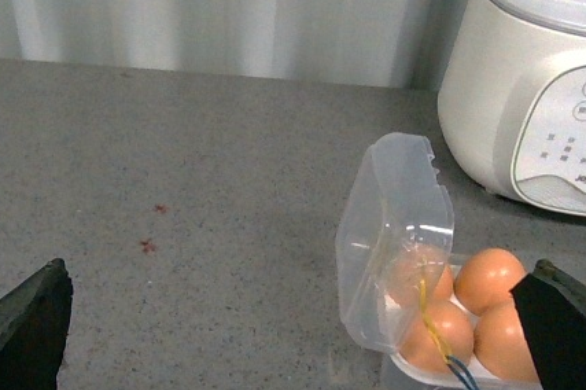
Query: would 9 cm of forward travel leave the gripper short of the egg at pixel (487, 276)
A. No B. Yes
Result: B. Yes
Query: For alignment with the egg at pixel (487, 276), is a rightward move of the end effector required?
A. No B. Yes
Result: B. Yes
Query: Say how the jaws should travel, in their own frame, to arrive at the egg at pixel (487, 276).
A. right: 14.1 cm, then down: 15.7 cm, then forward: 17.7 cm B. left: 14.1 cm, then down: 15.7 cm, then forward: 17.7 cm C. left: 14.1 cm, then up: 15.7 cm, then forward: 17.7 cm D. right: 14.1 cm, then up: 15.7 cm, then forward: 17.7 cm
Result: A. right: 14.1 cm, then down: 15.7 cm, then forward: 17.7 cm
